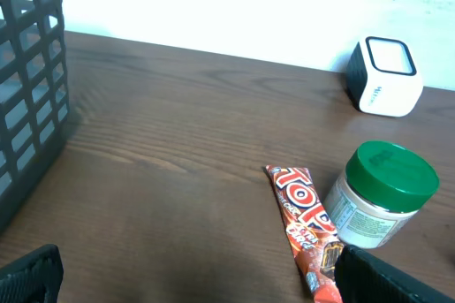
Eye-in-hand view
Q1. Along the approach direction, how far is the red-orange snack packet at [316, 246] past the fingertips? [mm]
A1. 116

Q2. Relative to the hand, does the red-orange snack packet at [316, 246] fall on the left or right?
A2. right

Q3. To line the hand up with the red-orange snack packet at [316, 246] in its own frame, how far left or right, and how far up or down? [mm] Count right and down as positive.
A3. 104, 103

